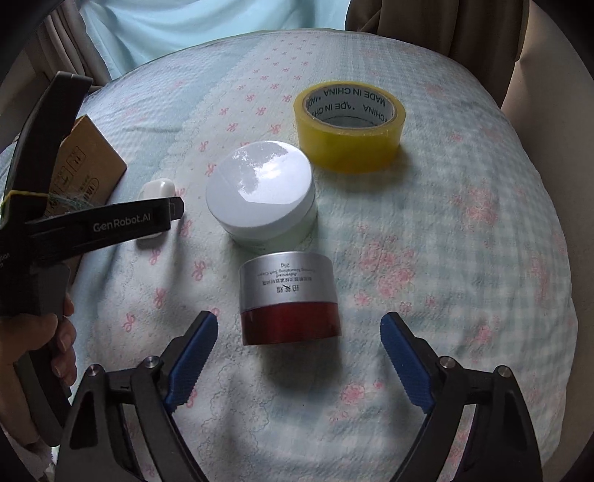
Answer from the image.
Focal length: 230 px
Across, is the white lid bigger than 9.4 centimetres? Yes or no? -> no
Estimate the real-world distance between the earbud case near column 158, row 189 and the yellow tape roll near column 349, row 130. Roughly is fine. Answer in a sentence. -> The distance of the earbud case from the yellow tape roll is about 17 centimetres.
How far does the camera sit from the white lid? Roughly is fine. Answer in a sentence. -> In this image, the depth of the white lid is roughly 13 centimetres.
